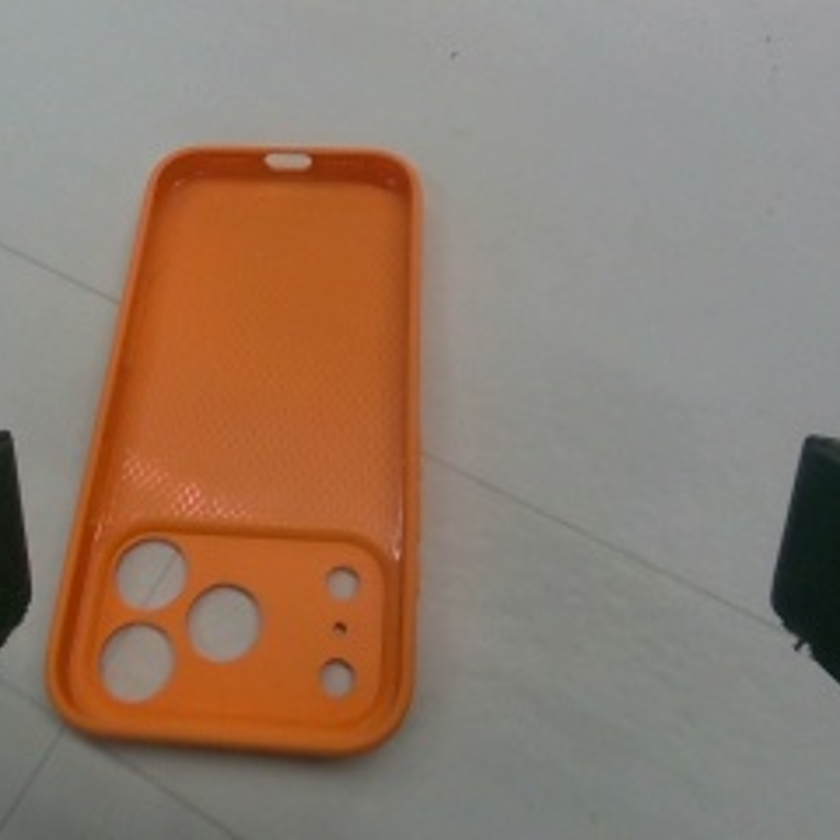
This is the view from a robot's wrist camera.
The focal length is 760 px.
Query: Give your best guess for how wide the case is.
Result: 7.8 centimeters.
